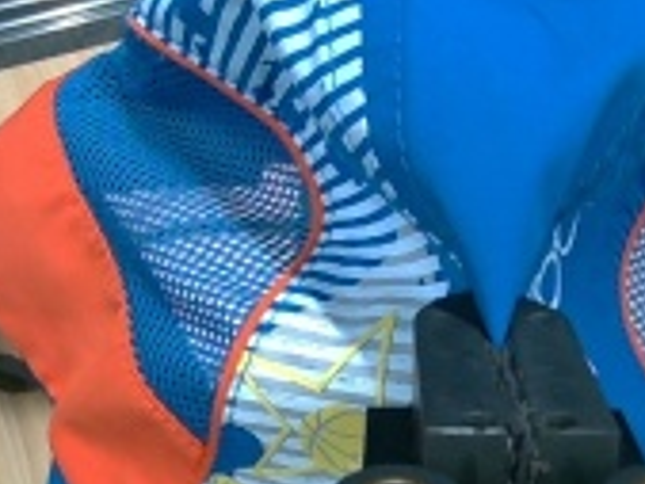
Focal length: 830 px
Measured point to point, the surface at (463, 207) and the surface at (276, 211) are 0.033 metres apart.
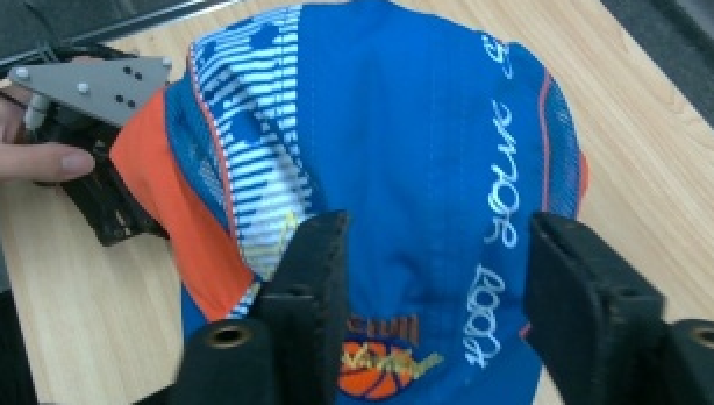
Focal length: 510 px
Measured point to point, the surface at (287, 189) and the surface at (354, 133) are 0.032 metres apart.
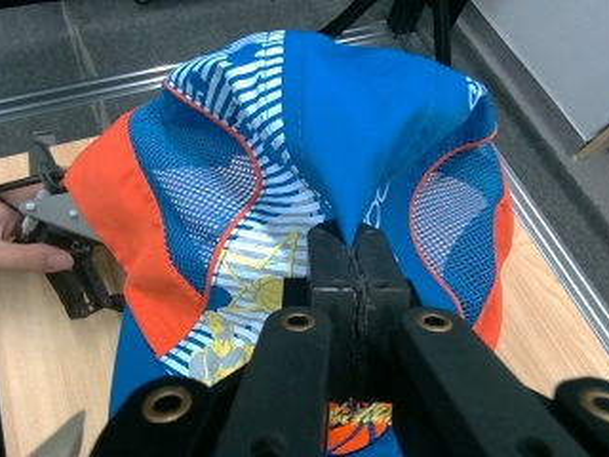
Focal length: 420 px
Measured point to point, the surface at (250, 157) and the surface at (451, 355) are 0.083 metres apart.
